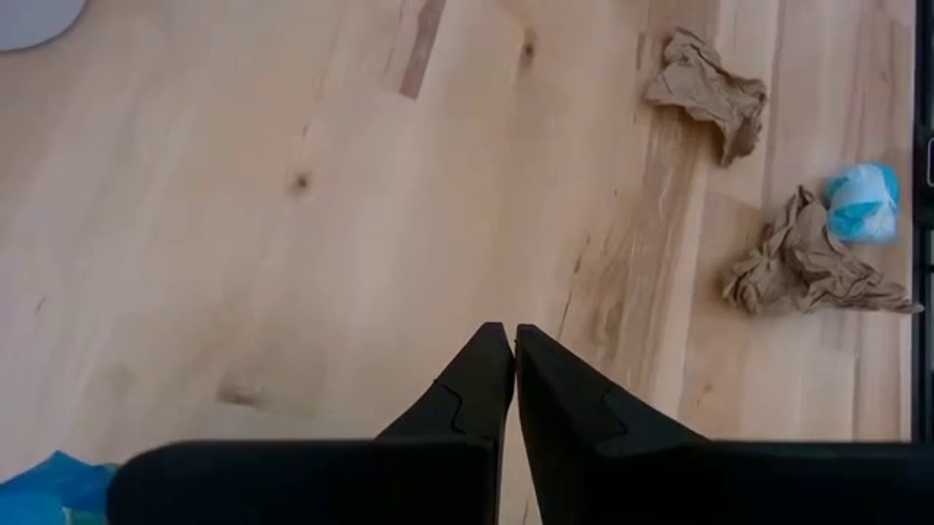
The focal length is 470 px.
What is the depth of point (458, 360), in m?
0.085
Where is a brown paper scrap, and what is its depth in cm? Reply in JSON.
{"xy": [721, 96], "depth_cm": 28.5}
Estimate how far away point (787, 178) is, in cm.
30.7
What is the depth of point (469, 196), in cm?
23.4
